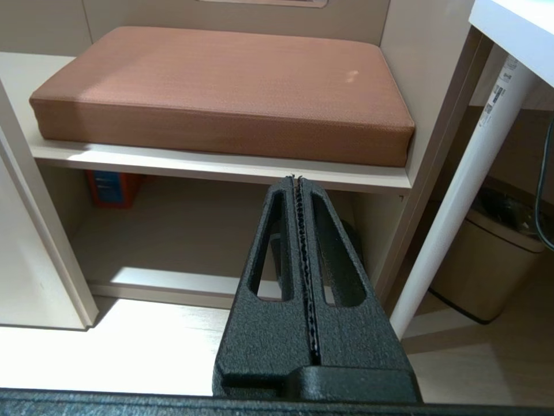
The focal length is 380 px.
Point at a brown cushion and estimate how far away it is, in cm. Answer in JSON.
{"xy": [171, 88], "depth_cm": 70.3}
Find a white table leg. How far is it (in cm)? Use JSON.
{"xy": [515, 80], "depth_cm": 44.5}
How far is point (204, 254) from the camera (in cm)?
100.8
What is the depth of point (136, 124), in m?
0.687
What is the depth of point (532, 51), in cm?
34.1
